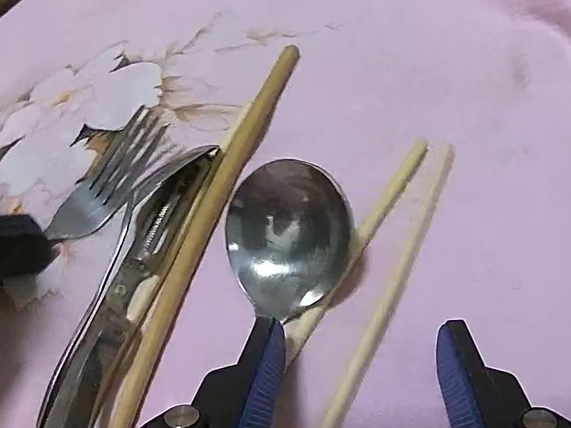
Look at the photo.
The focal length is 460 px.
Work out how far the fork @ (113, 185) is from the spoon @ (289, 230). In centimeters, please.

That's roughly 9.5 centimeters.

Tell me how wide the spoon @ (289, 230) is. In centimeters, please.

4.0 centimeters wide.

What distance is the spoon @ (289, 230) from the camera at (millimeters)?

129 millimeters, roughly.

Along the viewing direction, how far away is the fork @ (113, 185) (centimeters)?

Roughly 17.3 centimeters.

